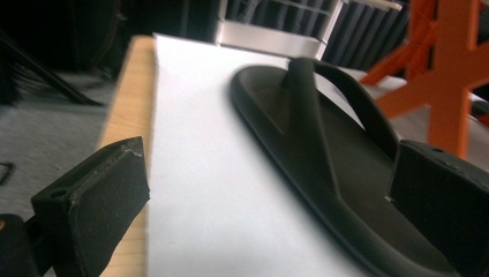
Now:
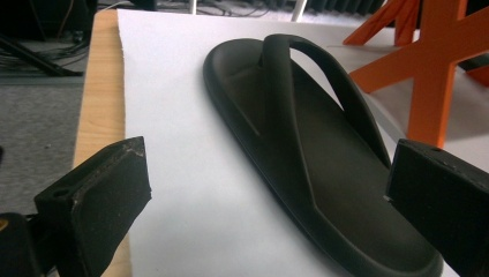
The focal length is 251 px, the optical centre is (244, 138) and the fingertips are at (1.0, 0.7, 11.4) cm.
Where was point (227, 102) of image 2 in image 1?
[253, 108]
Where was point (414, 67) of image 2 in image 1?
[430, 93]
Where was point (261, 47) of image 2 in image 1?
[284, 74]
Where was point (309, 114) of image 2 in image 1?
[333, 130]
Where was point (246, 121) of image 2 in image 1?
[270, 122]
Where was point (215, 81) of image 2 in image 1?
[241, 92]
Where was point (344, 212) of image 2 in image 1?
[368, 210]
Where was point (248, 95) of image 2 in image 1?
[272, 107]
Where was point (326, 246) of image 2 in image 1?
[351, 238]
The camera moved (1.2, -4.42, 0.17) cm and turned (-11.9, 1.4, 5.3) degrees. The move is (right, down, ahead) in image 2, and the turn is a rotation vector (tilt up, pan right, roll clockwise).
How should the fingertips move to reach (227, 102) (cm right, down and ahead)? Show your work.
Match in image 1: (253, 108)
Lens distortion: small
Corrected for the turn = (253, 108) rotated by (11.9, -1.4, -5.3) degrees = (242, 53)
Disparity in y = 53 - 102 = -49 px
Pixels from centre = 53 - 138 = -85 px
Depth = (focal length * move down - pixels from centre * move ahead) / disparity = (251 * (-4.42) - (-85) * 0.17) / (-49) = (-1109.42 - (-14.45)) / (-49) = -1094.97 / (-49) = 22.3 cm
Right of the camera = (x - centre x) * depth / focal length = (227 - 244) * 22.3 / 251 = -1.5 cm
Down from the camera = (y - centre y) * depth / focal length = (102 - 138) * 22.3 / 251 = -3.2 cm
From the fingertips = (right, down, depth) - fingertips = (-1.5, -3.2, 22.3) - (1.0, 0.7, 11.4) = (-2.5, -3.9, 10.9) cm
Between the fingers? no
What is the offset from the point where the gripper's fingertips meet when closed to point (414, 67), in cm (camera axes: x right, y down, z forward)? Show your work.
Match in image 1: (430, 93)
Lens distortion: small
Corrected for the turn = (430, 93) rotated by (11.9, -1.4, -5.3) degrees = (425, 20)
Disparity in y = 20 - 67 = -47 px
Pixels from centre = 20 - 138 = -118 px
Depth = (focal length * move down - pixels from centre * move ahead) / disparity = (251 * (-4.42) - (-118) * 0.17) / (-47) = (-1109.42 - (-20.06)) / (-47) = -1089.36 / (-47) = 23.2 cm
Right of the camera ~ 15.9 cm
Down from the camera ~ -6.7 cm
From the fingertips = (right, down, depth) - fingertips = (15.9, -6.7, 23.2) - (1.0, 0.7, 11.4) = (14.9, -7.4, 11.8) cm
Between the fingers? no
